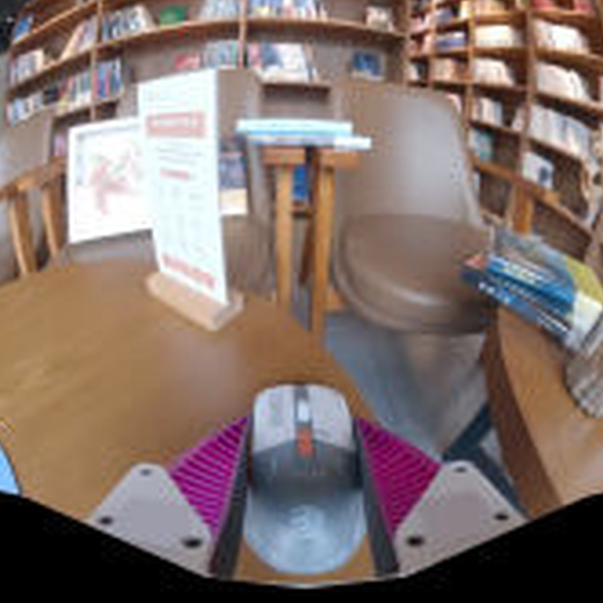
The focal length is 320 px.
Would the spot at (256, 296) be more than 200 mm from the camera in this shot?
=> Yep.
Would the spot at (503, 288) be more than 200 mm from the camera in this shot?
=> Yep.
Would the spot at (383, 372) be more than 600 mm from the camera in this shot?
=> Yep.
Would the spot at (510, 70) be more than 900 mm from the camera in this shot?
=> Yep.
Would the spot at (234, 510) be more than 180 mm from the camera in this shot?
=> Nope.
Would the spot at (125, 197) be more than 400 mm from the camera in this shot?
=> Yep.
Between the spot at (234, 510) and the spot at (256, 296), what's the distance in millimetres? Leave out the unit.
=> 247
